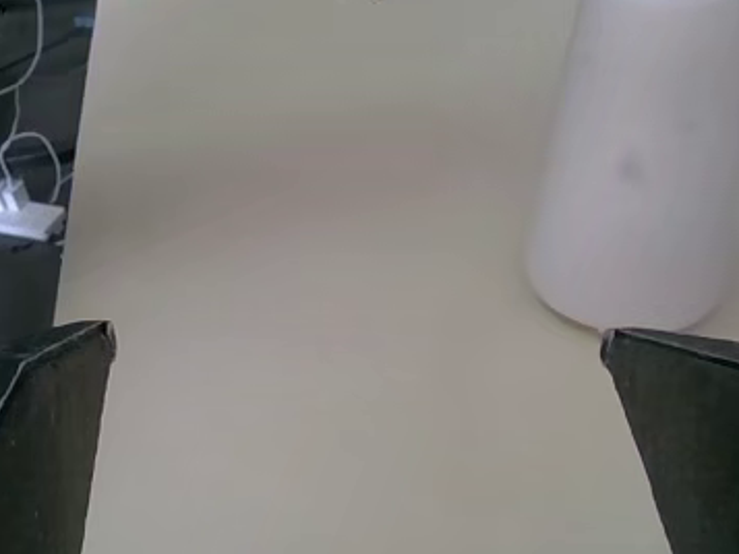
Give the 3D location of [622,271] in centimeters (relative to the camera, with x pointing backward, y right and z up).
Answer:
(-32.0, 9.4, 0.2)

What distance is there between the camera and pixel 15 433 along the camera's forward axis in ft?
0.225

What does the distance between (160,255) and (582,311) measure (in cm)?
19.8

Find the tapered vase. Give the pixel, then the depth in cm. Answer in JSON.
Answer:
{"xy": [651, 137], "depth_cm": 28.6}

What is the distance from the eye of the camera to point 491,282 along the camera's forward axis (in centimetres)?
37.1

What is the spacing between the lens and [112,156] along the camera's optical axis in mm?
467

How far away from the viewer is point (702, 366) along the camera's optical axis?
8.7 cm

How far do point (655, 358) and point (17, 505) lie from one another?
0.069 m

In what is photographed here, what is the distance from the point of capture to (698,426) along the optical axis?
8.8 cm

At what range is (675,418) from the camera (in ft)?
0.302

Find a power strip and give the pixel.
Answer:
[11, 207]

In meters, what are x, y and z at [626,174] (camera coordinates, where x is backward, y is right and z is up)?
(-0.296, 0.089, 0.036)

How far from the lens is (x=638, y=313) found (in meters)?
0.331

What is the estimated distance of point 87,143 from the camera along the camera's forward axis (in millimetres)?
479
